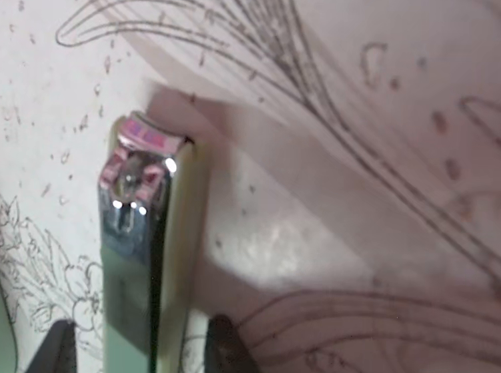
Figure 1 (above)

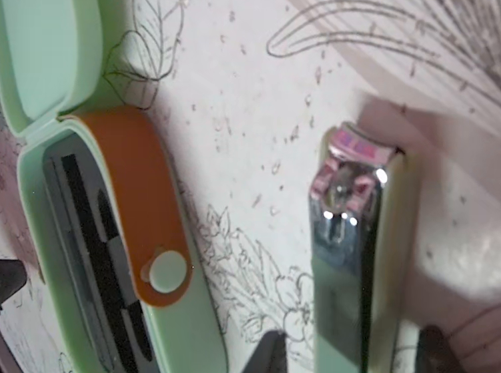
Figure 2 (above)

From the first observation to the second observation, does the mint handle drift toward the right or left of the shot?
right
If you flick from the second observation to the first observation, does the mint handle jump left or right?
left
